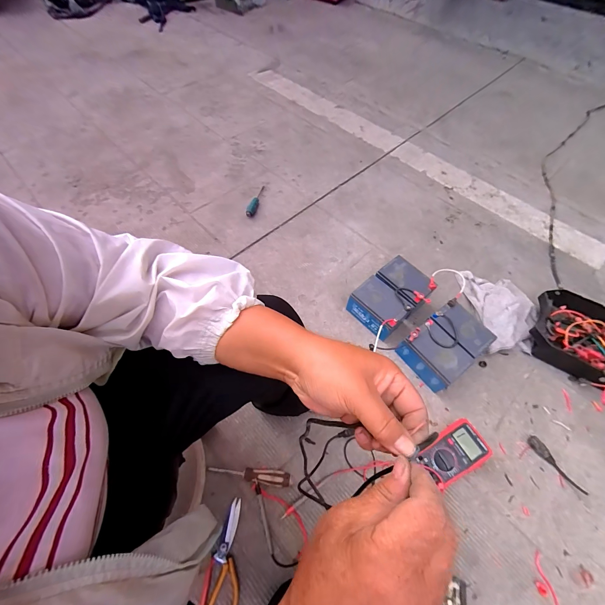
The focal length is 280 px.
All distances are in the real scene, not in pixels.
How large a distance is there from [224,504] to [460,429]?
0.567m

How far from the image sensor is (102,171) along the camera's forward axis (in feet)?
3.935

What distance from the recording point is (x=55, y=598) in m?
0.183

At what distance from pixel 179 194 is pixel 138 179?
0.190m

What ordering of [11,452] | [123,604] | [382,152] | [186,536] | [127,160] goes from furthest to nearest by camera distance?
[382,152] → [127,160] → [186,536] → [123,604] → [11,452]

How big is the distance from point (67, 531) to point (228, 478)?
1.650 ft

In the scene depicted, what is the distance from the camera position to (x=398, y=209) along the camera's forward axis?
43.06 inches

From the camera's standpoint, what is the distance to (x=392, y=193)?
3.725ft

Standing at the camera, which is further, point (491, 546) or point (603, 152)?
point (603, 152)

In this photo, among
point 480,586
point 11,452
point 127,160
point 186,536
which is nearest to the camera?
point 11,452

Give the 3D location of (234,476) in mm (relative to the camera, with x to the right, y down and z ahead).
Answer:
(-155, 398, 650)

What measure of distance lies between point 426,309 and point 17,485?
91.1cm

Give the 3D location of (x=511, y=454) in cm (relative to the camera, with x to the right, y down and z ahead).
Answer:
(50.2, 36.6, 68.2)

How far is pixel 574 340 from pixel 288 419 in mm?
813

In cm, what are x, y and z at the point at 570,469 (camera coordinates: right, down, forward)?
(63.4, 39.4, 67.2)

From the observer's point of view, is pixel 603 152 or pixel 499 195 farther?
pixel 603 152

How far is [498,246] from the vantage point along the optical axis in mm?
1017

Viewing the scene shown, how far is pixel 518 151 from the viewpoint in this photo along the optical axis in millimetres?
1323

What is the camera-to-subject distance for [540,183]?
119.5 centimetres

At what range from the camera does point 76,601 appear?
7.44 inches

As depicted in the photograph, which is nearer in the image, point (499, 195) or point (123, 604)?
point (123, 604)

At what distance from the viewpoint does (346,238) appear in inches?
39.98
